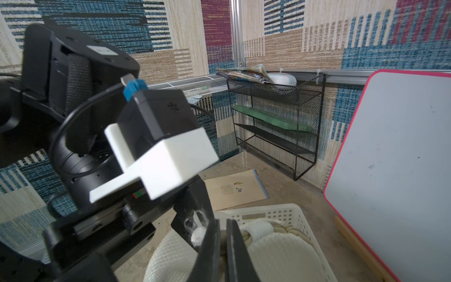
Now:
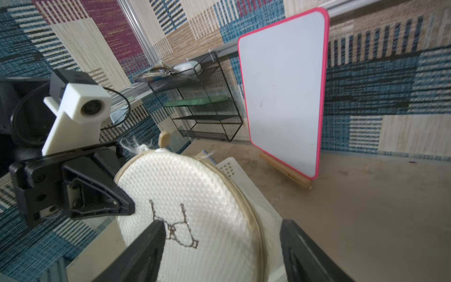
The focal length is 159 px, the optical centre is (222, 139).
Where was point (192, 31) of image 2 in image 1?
[302, 41]
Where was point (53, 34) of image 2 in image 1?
[162, 3]
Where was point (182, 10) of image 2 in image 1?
[303, 13]
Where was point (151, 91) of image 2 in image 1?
[225, 87]
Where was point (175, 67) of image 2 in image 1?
[269, 75]
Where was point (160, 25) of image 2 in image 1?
[264, 22]
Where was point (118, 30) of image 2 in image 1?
[218, 15]
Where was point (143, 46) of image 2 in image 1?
[234, 39]
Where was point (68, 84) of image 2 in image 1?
moved
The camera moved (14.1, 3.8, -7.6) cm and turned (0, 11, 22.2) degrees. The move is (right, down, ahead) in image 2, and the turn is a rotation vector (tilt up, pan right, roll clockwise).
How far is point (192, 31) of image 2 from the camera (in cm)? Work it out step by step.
In image 1: (302, 41)
Lens distortion: small, but non-square pixels can throw off triangulation
Depth by eye ≈ 59.8 cm
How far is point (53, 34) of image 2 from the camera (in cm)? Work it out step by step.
In image 1: (162, 3)
Lens distortion: small, but non-square pixels can throw off triangulation
Depth by eye ≈ 54.9 cm
